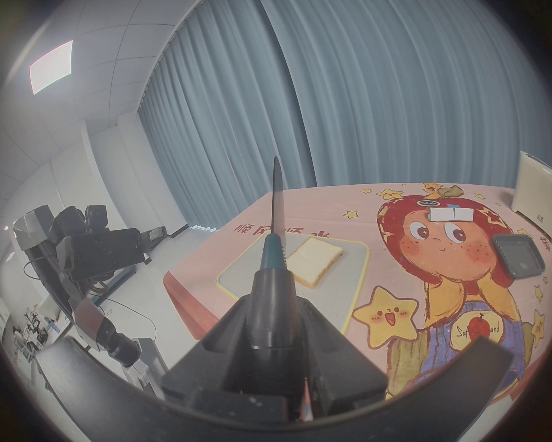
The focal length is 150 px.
[request] Of the two, pixel column 314, row 125 and the grey cutting board at column 339, row 285, which is closest to the camera?
[reply] the grey cutting board at column 339, row 285
[request] Can you estimate how far the grey cutting board at column 339, row 285 is from pixel column 175, row 191? Round it.
[reply] Approximately 323 cm.
[request] Tell me the distance from the camera to pixel column 337, row 196. Round it.
[reply] Roughly 47 cm.
[request] Compute the norm of the vector from pixel column 162, row 149 to pixel column 314, row 125. Round it.
[reply] Around 265 cm.
